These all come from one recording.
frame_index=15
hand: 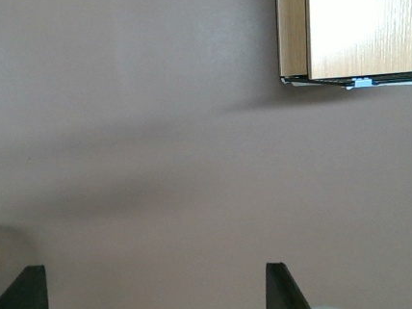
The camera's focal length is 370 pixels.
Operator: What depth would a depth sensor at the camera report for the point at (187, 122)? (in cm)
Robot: About 59.8 cm.
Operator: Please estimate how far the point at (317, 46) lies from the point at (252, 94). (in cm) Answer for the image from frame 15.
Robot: About 17.6 cm.
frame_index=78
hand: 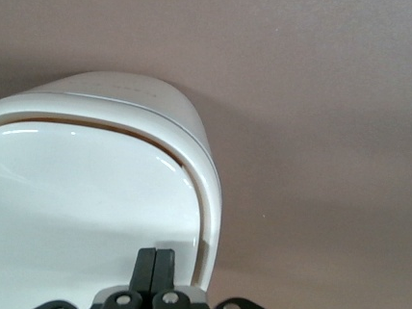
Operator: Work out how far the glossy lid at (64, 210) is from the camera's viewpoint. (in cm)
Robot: About 15.1 cm.
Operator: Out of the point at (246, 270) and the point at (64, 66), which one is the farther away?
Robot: The point at (246, 270).
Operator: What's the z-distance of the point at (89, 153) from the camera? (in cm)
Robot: About 14.1 cm.
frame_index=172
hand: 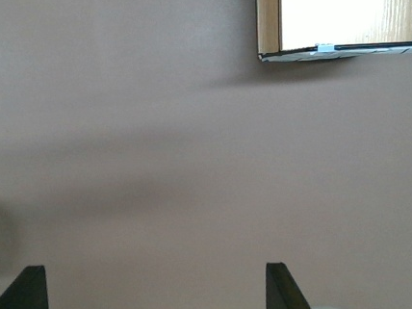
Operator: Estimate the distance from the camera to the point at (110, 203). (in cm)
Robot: About 63.1 cm.
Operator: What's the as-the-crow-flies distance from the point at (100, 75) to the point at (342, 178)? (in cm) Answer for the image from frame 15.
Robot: About 43.0 cm.
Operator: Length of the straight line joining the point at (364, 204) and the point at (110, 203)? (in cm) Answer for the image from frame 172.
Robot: About 43.3 cm.
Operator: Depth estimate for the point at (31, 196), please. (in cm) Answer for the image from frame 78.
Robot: About 14.8 cm.
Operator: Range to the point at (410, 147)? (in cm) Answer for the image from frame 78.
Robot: About 30.0 cm.
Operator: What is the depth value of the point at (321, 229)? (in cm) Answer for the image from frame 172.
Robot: About 65.8 cm.
